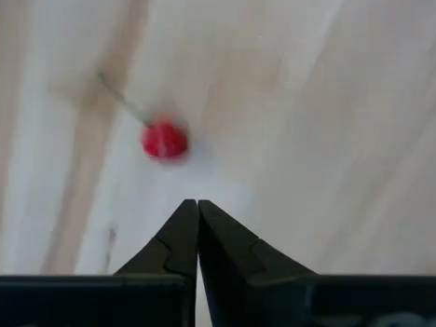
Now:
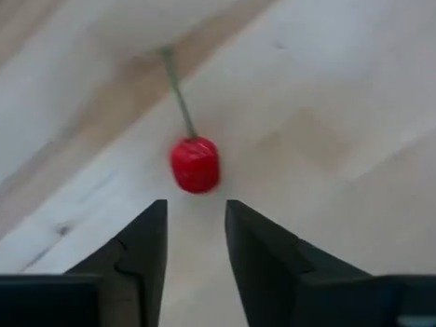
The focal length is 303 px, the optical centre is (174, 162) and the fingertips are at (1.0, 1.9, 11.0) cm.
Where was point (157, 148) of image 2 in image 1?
[135, 147]
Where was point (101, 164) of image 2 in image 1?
[109, 175]
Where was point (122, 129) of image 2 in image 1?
[104, 145]
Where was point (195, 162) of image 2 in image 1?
[162, 143]
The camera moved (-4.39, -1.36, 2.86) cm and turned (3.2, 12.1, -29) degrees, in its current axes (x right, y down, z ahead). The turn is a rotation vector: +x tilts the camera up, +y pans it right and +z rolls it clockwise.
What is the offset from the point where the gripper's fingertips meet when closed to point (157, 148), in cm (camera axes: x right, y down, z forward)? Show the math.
Same point in image 1: (135, 147)
Lens distortion: small
With the camera's turn undone = (135, 147) rotated by (-3.2, -12.1, 29) degrees = (79, 129)
Disparity in x = 79 - 157 = -78 px
Pixels from centre = 79 - 174 = -95 px
Depth = (focal length * move right - pixels from centre * move ahead) / disparity = (303 * (-4.39) - (-95) * 2.86) / (-78) = (-1330.17 - (-271.7)) / (-78) = -1058.47 / (-78) = 13.6 cm
Right of the camera = (x - centre x) * depth / focal length = (157 - 174) * 13.6 / 303 = -0.8 cm
Down from the camera = (y - centre y) * depth / focal length = (148 - 162) * 13.6 / 303 = -0.6 cm
From the fingertips = (right, down, depth) - fingertips = (-0.8, -0.6, 13.6) - (1.0, 1.9, 11.0) = (-1.8, -2.5, 2.6) cm
Between the fingers? no
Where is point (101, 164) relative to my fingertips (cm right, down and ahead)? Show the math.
Same point in image 1: (109, 175)
Lens distortion: small
With the camera's turn undone = (109, 175) rotated by (-3.2, -12.1, 29) degrees = (38, 141)
Disparity in x = 38 - 101 = -63 px
Pixels from centre = 38 - 174 = -136 px
Depth = (focal length * move right - pixels from centre * move ahead) / disparity = (303 * (-4.39) - (-136) * 2.86) / (-63) = (-1330.17 - (-388.96)) / (-63) = -941.21 / (-63) = 14.9 cm
Right of the camera = (x - centre x) * depth / focal length = (101 - 174) * 14.9 / 303 = -3.6 cm
Down from the camera = (y - centre y) * depth / focal length = (164 - 162) * 14.9 / 303 = 0.1 cm
From the fingertips = (right, down, depth) - fingertips = (-3.6, 0.1, 14.9) - (1.0, 1.9, 11.0) = (-4.6, -1.8, 3.9) cm
Between the fingers? no
